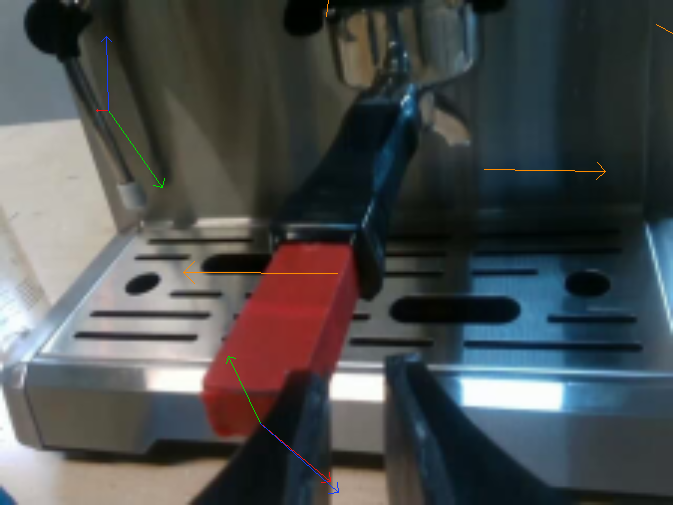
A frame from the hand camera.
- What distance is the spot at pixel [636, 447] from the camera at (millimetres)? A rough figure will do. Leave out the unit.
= 234
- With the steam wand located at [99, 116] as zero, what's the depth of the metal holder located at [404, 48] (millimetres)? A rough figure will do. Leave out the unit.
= -105
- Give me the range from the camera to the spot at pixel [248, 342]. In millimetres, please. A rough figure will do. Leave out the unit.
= 135
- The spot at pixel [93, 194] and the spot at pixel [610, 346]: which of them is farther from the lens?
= spot at pixel [93, 194]
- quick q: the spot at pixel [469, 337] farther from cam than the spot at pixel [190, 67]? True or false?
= False
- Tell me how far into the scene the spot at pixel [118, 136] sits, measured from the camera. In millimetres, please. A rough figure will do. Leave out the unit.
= 362
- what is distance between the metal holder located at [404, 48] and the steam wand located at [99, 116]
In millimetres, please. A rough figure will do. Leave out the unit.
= 184
